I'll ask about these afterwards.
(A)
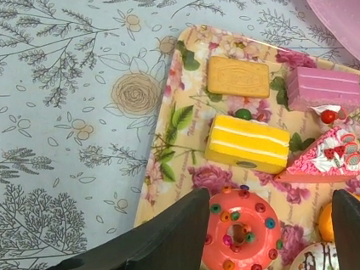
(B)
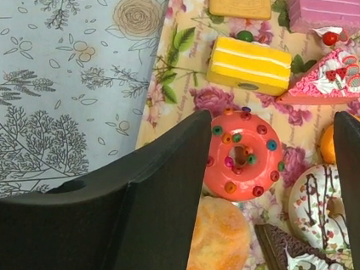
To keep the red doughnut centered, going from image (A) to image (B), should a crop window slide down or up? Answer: up
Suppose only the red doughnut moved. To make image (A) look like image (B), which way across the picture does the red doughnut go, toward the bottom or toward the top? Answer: toward the top
